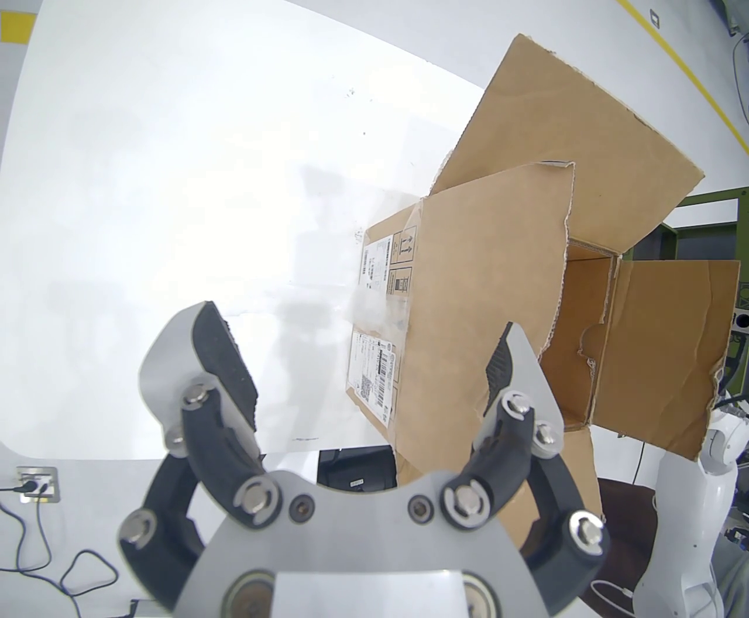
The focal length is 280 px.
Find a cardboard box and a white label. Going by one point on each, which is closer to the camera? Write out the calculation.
Cardboard box: at (516, 234), depth ≈ 16.0 cm
White label: at (375, 260), depth ≈ 33.7 cm
Depths: 16.0 < 33.7
Answer: cardboard box
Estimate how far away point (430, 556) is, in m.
0.05
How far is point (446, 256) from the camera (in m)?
0.21
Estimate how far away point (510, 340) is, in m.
0.11
